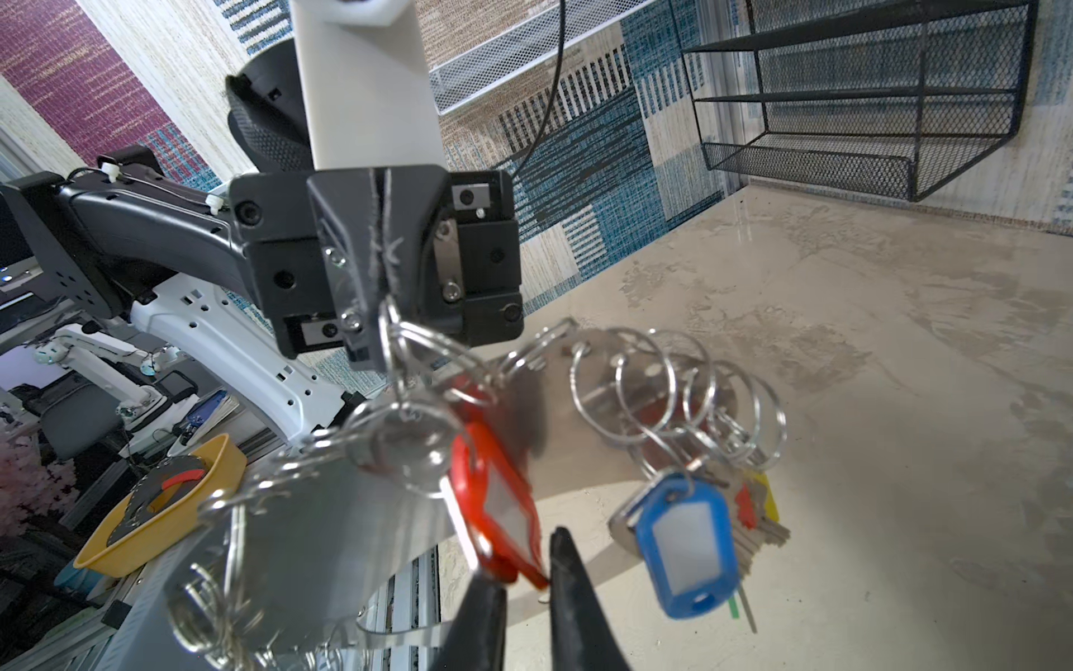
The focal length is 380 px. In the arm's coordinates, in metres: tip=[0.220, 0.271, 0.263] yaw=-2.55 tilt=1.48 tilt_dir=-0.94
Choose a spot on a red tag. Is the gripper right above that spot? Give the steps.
Red tag: at (508, 518)
Spot straight below the gripper: below the image
Gap right in the image: about 0.005 m
Gap up in the image: about -0.006 m (measured parallel to the ground, though from here the point appears above the landing spot)
Image right, in the arm's axes = (cos(yaw), sin(yaw)) = (cos(-2.55), sin(-2.55)) = (-0.830, -0.558)
Image up, in the arm's axes = (-sin(yaw), cos(yaw)) = (0.558, -0.830)
Move = gap right * image right + gap up * image up = 0.005 * (-0.830, -0.558) + (-0.006) * (0.558, -0.830) = (-0.007, 0.002) m
Target = tip + move = (0.220, 0.271) + (-0.007, 0.002) = (0.213, 0.273) m
Length of the move = sqrt((-0.007)^2 + 0.002^2) = 0.007 m
Lined up (within 0.02 m)? 0.007 < 0.02, so yes
